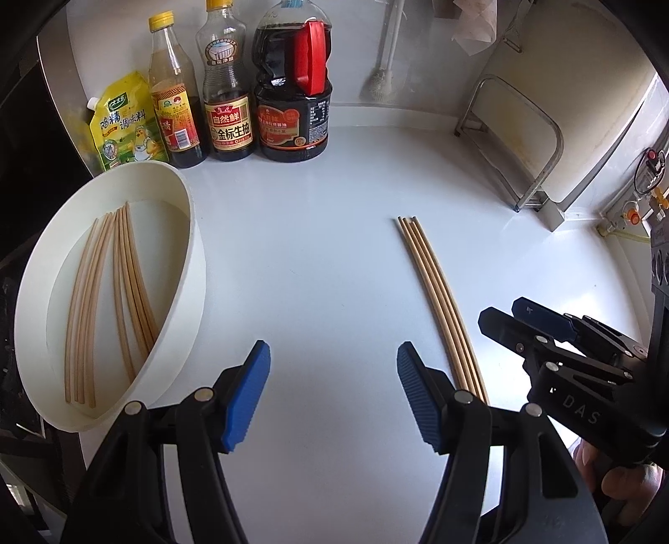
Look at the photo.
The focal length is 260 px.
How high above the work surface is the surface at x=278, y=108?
3 inches.
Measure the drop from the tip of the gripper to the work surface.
4 inches.
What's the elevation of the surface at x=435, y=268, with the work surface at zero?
0 inches.
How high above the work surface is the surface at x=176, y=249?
1 inch.
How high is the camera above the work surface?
9 inches.
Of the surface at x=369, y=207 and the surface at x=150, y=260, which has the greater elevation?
The surface at x=150, y=260.
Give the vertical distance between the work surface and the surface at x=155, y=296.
1 inch.
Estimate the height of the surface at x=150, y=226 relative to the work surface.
1 inch.
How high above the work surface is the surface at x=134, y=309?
1 inch.
